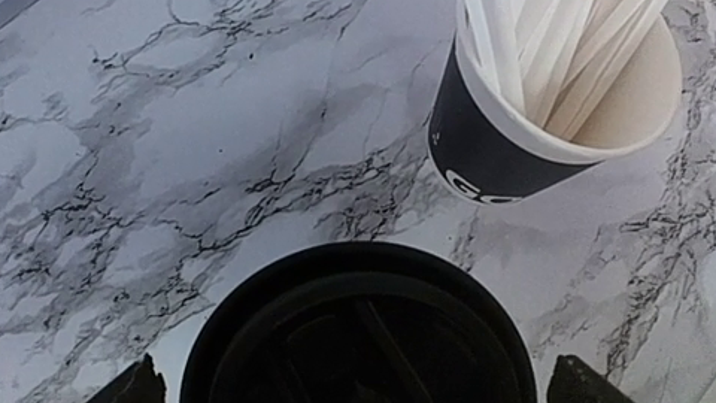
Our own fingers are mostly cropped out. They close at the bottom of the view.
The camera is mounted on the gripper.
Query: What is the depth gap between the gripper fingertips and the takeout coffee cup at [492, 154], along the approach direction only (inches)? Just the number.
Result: 3.8
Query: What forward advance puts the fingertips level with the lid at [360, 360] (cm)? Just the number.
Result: 1.0
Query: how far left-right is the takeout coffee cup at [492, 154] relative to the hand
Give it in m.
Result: right 0.050
